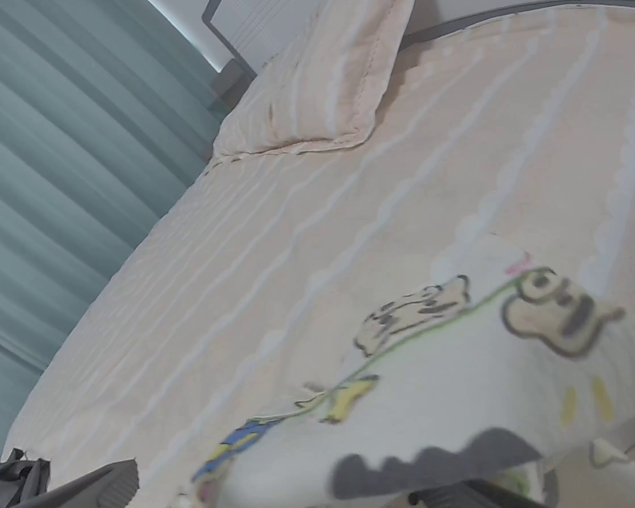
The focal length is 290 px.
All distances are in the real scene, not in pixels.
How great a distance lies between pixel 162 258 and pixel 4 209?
1119 millimetres

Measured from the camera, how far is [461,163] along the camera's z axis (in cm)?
23.8

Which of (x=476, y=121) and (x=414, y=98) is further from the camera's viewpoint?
(x=414, y=98)

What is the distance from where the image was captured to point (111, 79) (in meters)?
1.09

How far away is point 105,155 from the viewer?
1.13 m

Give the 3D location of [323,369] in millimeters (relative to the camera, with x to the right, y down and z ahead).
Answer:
(5, 69, 171)

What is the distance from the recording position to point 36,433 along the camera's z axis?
17.31 inches

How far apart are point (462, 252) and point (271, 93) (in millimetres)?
539

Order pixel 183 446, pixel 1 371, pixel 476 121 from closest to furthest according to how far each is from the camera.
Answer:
pixel 183 446
pixel 476 121
pixel 1 371

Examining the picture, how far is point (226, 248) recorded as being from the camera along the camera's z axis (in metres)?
0.39

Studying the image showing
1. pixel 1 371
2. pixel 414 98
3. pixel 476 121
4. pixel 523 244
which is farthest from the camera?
pixel 1 371

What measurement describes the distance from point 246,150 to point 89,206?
38.92 inches

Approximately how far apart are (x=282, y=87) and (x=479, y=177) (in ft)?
1.45

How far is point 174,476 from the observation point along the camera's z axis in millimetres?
163

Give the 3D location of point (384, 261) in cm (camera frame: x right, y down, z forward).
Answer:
(4.7, 0.5, 20.8)

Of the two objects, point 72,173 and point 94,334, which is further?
point 72,173

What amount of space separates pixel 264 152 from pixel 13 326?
152.9 centimetres

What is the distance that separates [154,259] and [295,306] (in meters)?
0.57

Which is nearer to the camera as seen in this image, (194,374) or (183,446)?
(183,446)

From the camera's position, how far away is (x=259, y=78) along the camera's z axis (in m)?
0.86

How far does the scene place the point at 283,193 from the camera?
398 millimetres

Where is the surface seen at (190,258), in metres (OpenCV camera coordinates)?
(-0.210, 0.003, 0.464)

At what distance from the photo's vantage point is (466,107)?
11.68 inches
